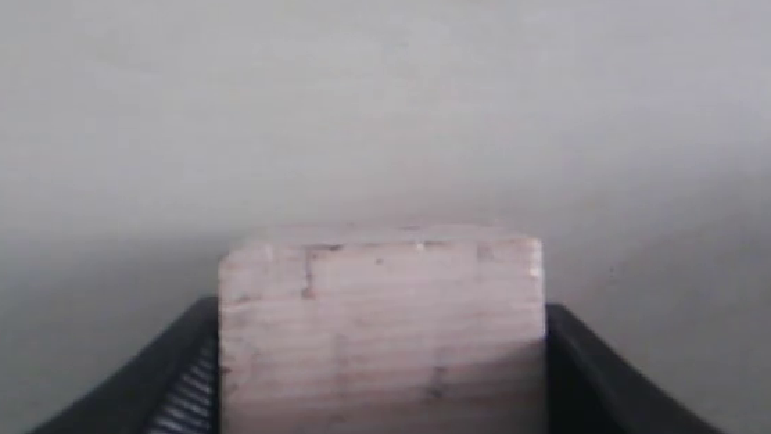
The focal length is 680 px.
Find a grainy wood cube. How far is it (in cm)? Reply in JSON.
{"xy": [382, 351], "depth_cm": 9.7}
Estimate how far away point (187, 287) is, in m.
0.175
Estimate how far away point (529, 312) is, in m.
0.101
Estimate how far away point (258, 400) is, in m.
0.096
